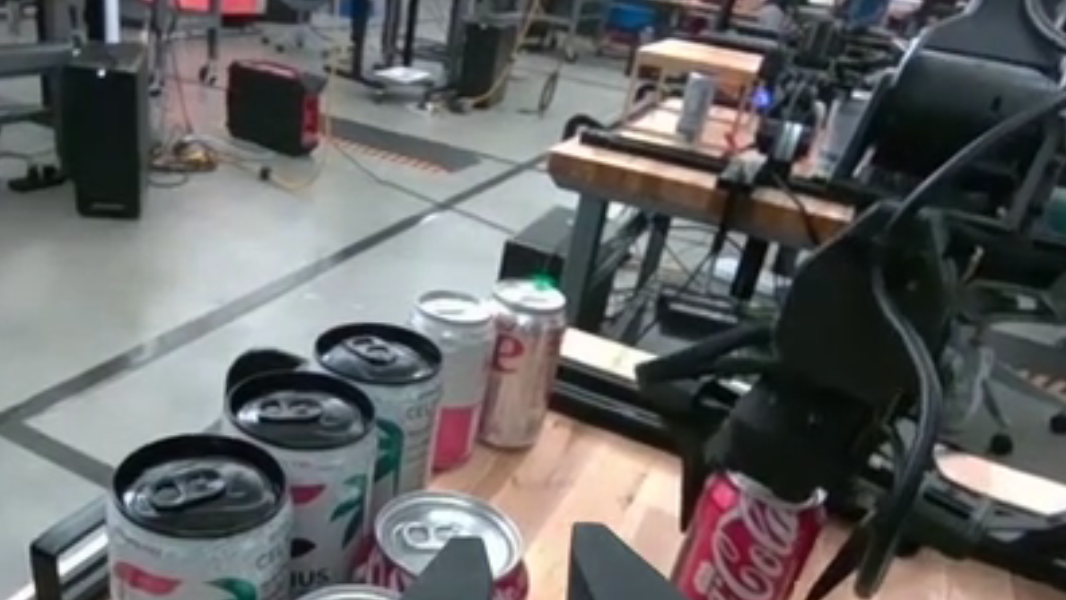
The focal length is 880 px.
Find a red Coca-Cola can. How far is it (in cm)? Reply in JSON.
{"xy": [749, 542], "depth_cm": 39.9}
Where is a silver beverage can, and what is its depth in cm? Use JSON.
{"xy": [528, 302], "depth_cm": 64.7}
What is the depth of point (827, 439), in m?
0.376
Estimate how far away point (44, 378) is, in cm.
230.4
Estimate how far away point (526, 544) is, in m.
0.596
